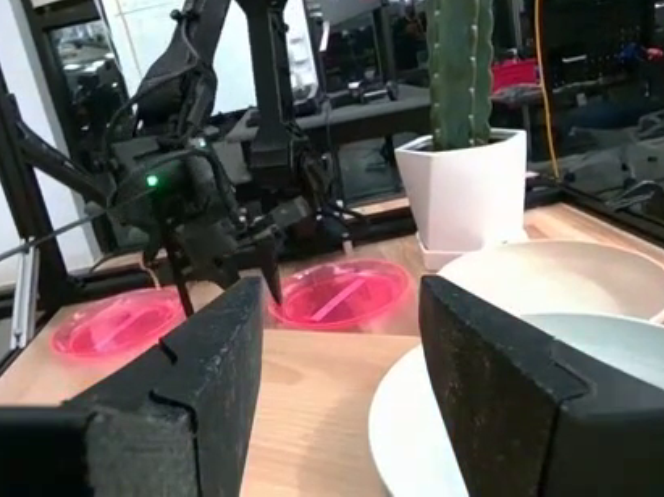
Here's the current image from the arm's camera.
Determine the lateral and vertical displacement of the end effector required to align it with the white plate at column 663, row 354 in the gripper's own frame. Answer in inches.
Right by 7.3 in, then down by 4.6 in.
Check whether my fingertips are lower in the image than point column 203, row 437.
No.
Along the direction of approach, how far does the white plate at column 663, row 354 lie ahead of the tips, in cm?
13.8 cm.
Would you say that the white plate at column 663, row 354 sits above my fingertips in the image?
No.
